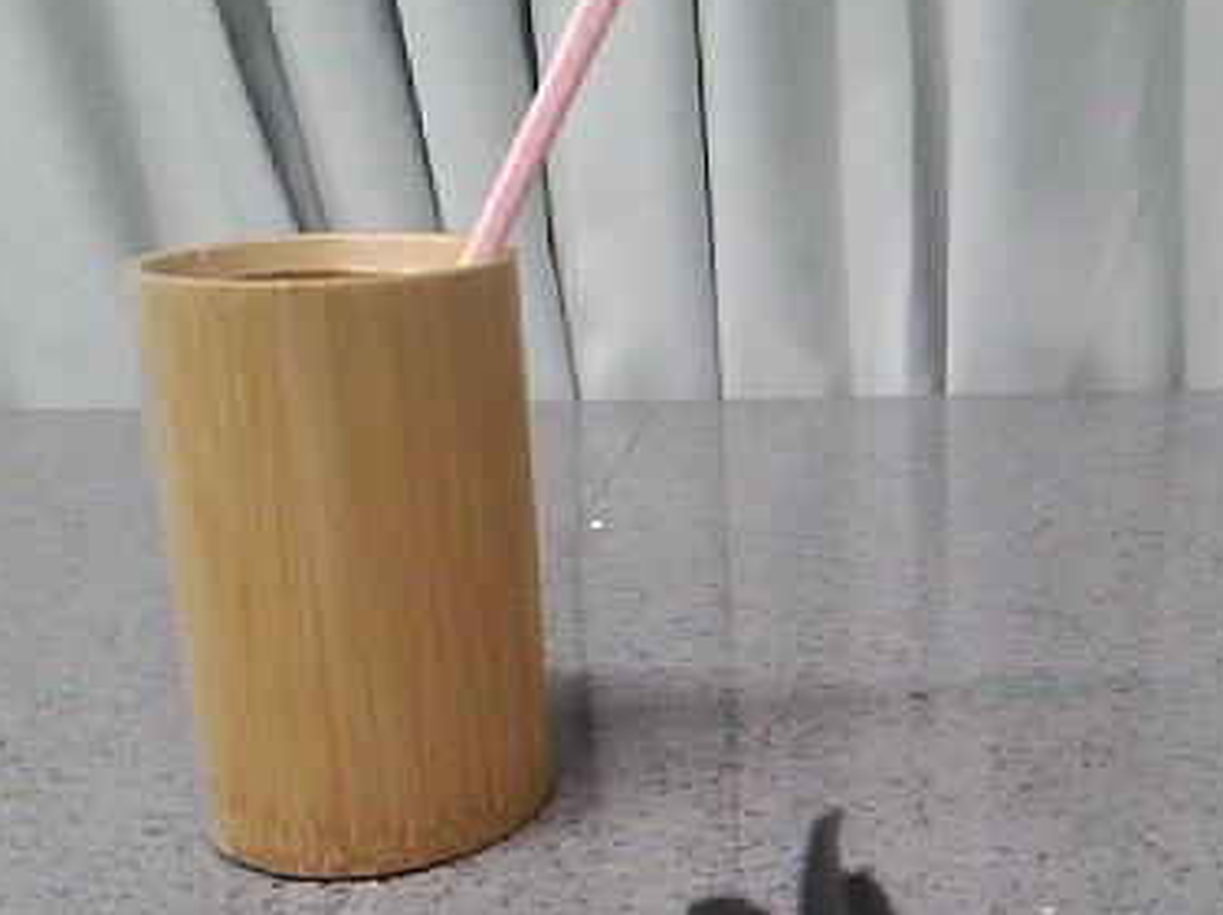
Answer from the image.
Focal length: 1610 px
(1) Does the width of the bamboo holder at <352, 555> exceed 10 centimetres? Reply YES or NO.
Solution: NO
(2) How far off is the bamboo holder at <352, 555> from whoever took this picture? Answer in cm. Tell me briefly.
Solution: The estimated depth of the bamboo holder at <352, 555> from the camera is 33.1 centimetres.
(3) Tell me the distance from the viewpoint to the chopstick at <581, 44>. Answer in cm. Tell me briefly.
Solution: The z-distance from the camera to the chopstick at <581, 44> is 33.6 centimetres.
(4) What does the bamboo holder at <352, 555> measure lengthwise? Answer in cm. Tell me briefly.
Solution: At its longest, the bamboo holder at <352, 555> measures roughly 15.0 centimetres.
